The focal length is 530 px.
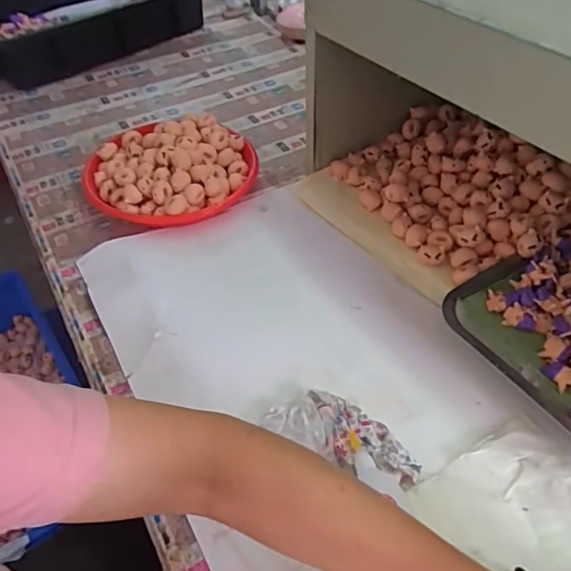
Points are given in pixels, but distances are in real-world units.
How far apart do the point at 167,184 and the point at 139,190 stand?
0.125 feet

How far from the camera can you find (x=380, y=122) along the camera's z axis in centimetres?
77.9

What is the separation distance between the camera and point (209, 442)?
32.7cm

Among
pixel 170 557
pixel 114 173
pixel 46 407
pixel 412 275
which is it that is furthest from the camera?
pixel 114 173

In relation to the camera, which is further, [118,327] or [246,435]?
[118,327]

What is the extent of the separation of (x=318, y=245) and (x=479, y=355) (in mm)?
237

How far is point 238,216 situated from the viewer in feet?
2.315

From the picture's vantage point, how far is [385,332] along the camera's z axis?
55.6 cm

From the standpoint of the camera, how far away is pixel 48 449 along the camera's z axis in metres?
0.283

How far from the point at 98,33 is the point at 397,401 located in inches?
42.17

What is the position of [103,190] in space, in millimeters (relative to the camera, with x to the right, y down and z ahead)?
(-253, -133, 731)

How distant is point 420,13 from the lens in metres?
0.516

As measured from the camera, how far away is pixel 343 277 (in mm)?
612

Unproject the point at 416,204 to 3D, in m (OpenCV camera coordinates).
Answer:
(0.165, -0.102, 0.662)

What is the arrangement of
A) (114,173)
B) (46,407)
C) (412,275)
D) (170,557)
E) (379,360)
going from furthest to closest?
(114,173), (412,275), (379,360), (170,557), (46,407)

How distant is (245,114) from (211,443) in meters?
0.704

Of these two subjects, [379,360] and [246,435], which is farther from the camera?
[379,360]

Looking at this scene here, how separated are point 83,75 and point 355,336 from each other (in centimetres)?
80.5

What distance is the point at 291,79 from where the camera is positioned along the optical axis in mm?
978

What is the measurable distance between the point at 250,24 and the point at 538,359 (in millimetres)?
981

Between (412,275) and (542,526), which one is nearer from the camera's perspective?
(542,526)

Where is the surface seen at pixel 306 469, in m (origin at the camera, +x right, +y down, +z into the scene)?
(0.013, 0.116, 0.332)

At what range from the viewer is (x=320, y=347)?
21.43 inches
